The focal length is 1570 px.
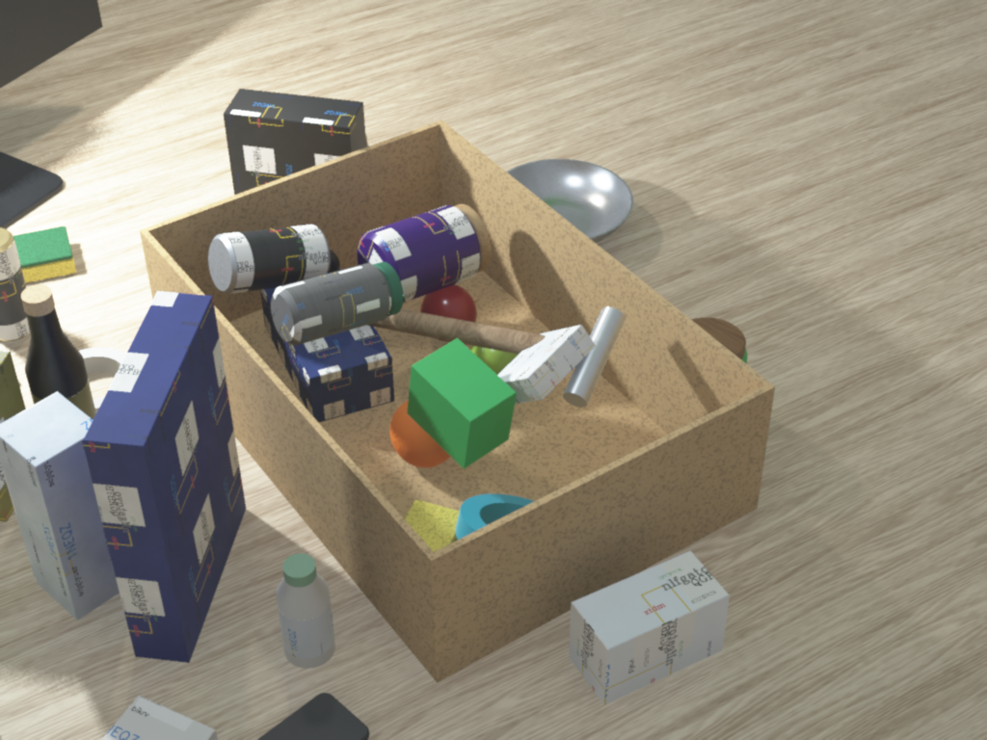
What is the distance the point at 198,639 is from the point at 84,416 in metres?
0.246

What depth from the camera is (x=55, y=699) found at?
4.801 ft

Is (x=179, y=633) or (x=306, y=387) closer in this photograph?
(x=179, y=633)

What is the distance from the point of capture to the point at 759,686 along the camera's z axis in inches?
57.82

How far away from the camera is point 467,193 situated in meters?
1.908

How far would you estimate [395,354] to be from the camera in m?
1.834

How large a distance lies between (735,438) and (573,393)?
169 mm

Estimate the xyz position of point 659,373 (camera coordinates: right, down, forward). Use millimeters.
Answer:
(180, 4, 1692)

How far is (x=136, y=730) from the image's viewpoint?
4.593 ft

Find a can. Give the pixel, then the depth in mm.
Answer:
(267,258), 1713 mm

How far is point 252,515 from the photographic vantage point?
64.60 inches

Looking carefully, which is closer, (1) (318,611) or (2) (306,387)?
(1) (318,611)

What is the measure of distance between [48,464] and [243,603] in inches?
10.01

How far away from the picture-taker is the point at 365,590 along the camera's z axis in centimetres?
154.9

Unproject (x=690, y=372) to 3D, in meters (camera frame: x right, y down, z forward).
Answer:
(0.206, 0.003, 1.639)

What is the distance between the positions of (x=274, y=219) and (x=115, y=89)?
1.974 ft

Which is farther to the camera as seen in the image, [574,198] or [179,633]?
[574,198]

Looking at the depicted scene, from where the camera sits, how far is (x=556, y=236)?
5.796ft

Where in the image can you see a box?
(546, 363)
